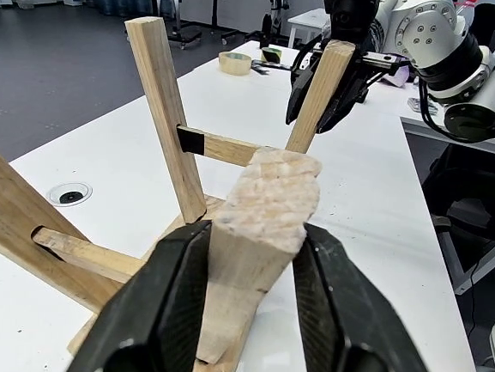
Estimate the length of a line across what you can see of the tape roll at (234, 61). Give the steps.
Physical size ~ 11.7 cm
Edges: (219, 64), (251, 64)
Size in pixels = 251 - 219 = 32 px
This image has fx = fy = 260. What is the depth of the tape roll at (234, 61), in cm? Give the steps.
Distance from the camera = focal length * physical size / size in pixels = 260 * 11.7 / 32 = 95.1 cm
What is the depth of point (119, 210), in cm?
38.4
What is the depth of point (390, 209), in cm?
46.2
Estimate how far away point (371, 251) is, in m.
0.38
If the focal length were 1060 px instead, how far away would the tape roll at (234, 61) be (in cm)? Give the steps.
Distance from the camera = focal length * physical size / size in pixels = 1060 * 11.7 / 32 = 387.6 cm
